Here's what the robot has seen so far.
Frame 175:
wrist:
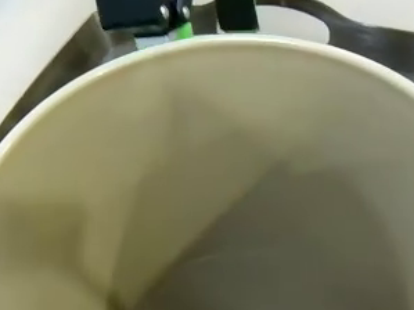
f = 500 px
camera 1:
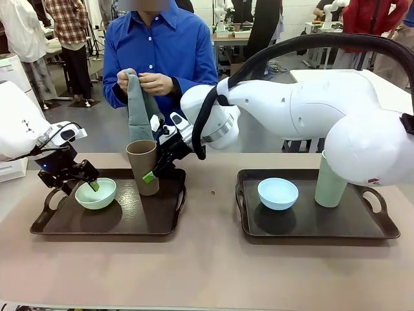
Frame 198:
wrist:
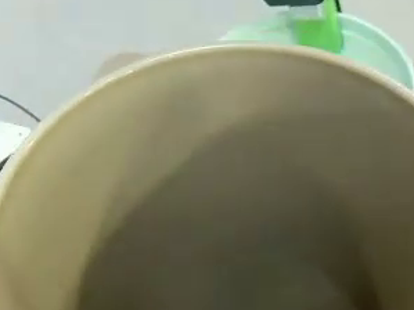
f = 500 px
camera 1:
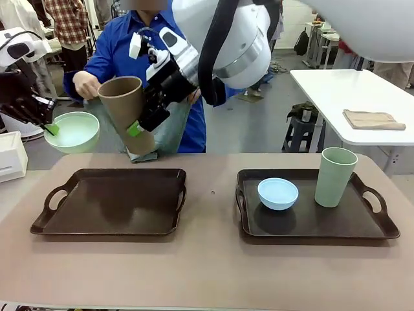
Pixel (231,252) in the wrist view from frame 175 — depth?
14.9 cm
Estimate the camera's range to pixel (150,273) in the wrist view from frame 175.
14.3 cm
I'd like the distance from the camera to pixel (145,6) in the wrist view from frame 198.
206.5 cm
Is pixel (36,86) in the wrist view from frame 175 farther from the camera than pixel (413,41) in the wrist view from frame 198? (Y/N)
N
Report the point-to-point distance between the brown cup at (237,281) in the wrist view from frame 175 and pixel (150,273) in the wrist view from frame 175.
2.8 cm
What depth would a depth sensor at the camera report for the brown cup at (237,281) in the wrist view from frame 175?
15.2 cm
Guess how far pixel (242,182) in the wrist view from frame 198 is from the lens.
13.6 cm
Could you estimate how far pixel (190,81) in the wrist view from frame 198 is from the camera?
11.9 cm
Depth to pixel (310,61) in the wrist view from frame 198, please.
11.3 cm
